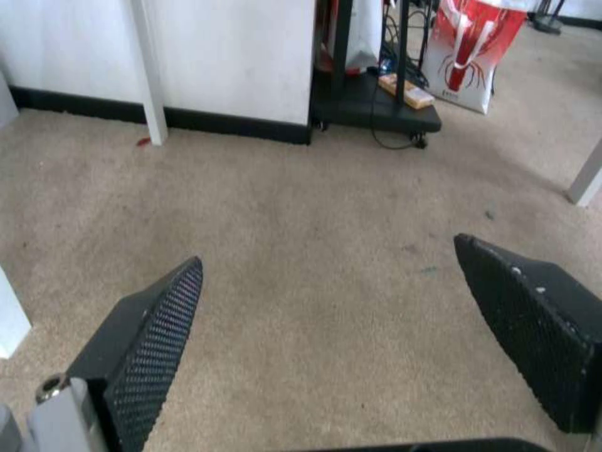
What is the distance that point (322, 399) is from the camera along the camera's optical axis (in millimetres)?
461

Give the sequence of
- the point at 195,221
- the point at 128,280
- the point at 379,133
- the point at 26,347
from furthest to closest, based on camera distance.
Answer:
1. the point at 379,133
2. the point at 195,221
3. the point at 128,280
4. the point at 26,347

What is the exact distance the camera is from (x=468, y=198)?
0.84m

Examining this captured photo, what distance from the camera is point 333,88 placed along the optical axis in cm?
96.1

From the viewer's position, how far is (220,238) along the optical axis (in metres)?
0.66

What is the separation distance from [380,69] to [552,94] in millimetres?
953

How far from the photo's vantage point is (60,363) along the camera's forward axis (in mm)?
462

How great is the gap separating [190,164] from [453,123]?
3.063ft

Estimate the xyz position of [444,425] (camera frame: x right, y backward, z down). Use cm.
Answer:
(20.8, -44.7, 21.1)

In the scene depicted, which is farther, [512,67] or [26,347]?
[512,67]

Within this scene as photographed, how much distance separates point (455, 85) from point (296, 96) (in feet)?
2.38

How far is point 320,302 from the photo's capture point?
577mm

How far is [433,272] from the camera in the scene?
2.139 ft

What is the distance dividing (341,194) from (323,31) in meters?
0.53

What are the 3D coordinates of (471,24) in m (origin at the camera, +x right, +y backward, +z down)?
(0.616, -1.100, -0.571)

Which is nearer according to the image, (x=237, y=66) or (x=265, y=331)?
(x=265, y=331)

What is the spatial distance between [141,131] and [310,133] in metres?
0.51

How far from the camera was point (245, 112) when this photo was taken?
898mm

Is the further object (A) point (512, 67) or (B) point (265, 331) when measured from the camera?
(A) point (512, 67)

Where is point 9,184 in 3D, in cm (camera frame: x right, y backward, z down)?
(-69.5, -71.1, -8.8)

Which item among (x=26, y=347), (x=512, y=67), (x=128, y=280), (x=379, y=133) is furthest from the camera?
(x=512, y=67)

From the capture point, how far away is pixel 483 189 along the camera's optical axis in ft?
2.86

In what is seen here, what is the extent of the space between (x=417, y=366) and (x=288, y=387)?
0.22 meters
